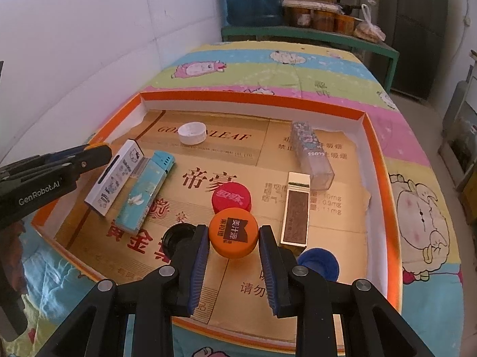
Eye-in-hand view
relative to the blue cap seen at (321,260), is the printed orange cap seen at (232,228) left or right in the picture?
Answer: left
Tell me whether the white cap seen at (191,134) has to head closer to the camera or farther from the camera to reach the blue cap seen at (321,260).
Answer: closer
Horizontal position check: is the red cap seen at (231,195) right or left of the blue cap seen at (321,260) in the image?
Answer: left
